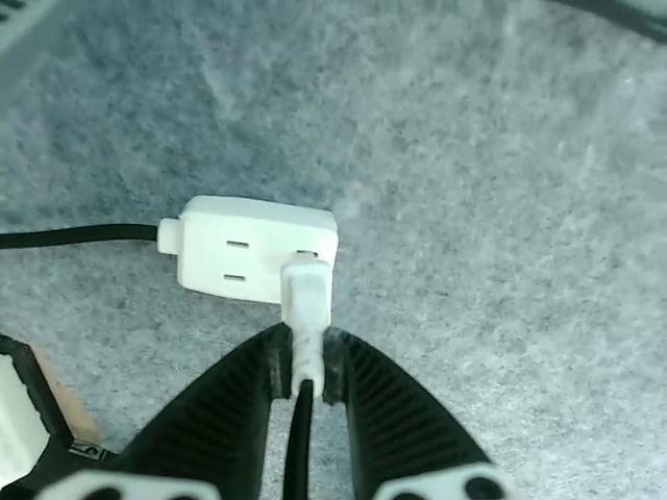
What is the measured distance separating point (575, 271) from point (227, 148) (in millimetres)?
116

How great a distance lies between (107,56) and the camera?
4.41 inches

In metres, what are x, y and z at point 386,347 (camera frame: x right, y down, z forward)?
(0.015, 0.035, 0.172)

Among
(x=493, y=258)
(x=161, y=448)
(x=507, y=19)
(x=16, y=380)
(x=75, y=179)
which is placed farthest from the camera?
(x=16, y=380)

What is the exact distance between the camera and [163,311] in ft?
0.519

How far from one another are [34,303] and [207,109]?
9.1 centimetres

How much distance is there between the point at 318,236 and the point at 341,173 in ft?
0.063

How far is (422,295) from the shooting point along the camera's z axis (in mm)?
158

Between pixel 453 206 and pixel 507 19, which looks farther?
pixel 453 206

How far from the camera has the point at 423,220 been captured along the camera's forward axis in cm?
14.1

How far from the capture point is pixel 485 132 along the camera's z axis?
0.414ft

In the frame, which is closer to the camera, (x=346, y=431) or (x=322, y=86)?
(x=322, y=86)

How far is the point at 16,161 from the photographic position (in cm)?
12.6

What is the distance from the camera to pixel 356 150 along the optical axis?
0.128m

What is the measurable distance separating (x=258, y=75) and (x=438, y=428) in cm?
9.0

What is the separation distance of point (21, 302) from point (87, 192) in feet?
0.169

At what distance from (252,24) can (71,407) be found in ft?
0.527

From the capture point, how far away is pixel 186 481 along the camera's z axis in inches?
3.02

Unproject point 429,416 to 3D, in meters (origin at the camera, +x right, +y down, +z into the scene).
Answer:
(0.017, 0.033, 0.093)

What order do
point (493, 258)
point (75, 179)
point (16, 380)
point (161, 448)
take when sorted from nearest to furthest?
point (161, 448) → point (75, 179) → point (493, 258) → point (16, 380)

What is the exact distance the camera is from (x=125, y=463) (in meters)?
0.079

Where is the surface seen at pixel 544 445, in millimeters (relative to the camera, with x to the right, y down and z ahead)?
(89, 87, 211)
